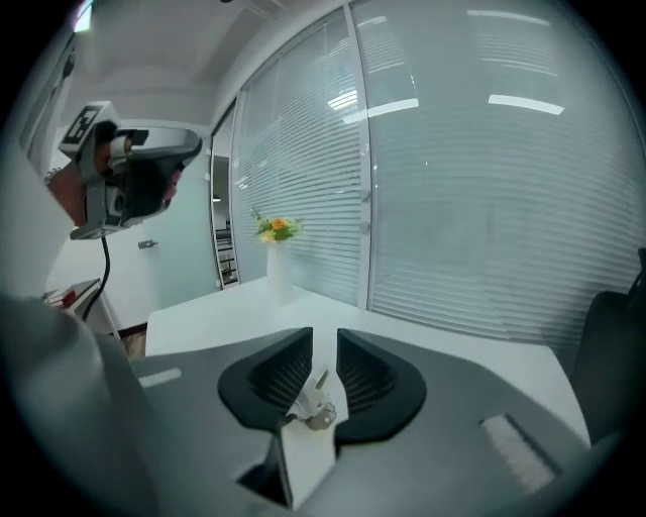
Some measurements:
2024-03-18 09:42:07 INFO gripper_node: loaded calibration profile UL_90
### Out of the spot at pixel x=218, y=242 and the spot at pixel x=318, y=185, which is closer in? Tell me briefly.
It's the spot at pixel x=318, y=185.

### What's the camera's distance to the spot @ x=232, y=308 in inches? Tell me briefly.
Looks like 19.6 inches.

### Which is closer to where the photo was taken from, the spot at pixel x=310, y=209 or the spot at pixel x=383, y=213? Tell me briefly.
The spot at pixel x=383, y=213 is in front.

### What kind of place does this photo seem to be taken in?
An office or meeting room

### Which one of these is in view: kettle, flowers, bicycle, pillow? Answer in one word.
Flowers

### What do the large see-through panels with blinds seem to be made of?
They seem to be made of glass.

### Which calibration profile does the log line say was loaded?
The log line says that profile UL_90 was loaded.

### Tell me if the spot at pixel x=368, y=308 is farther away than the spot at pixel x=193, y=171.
no

